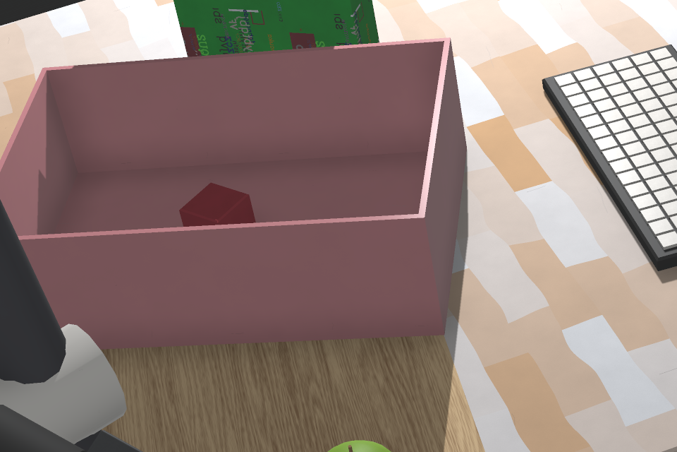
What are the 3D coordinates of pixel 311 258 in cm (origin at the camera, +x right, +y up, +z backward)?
(-2.1, -2.5, -144.0)

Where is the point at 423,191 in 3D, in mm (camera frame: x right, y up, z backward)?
(67, 27, -1428)

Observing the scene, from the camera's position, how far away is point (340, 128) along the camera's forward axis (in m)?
1.67

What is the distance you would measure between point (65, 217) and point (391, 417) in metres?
0.44

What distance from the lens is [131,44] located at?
193.0 centimetres

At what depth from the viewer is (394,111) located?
65.09 inches

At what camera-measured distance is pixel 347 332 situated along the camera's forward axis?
1484 mm

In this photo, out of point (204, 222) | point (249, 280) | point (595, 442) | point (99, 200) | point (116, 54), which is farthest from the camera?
point (116, 54)

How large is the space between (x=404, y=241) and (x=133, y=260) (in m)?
0.22

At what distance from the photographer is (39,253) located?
4.832 feet

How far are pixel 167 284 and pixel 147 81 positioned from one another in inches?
10.43

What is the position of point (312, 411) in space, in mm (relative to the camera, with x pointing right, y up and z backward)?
(-20, -145, -1426)

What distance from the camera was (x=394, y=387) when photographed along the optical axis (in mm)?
1432

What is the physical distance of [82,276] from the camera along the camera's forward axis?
148.2 centimetres

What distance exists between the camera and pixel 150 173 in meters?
1.72

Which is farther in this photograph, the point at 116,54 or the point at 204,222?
the point at 116,54

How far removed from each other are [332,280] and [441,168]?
0.14m

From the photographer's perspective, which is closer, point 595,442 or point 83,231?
point 595,442

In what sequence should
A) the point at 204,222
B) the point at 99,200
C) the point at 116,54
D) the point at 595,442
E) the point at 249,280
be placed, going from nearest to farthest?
the point at 595,442 → the point at 249,280 → the point at 204,222 → the point at 99,200 → the point at 116,54

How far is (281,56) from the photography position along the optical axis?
1632 mm

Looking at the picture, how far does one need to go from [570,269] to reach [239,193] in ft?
0.98

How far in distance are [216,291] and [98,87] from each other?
0.30m

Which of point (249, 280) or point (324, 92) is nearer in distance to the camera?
point (249, 280)
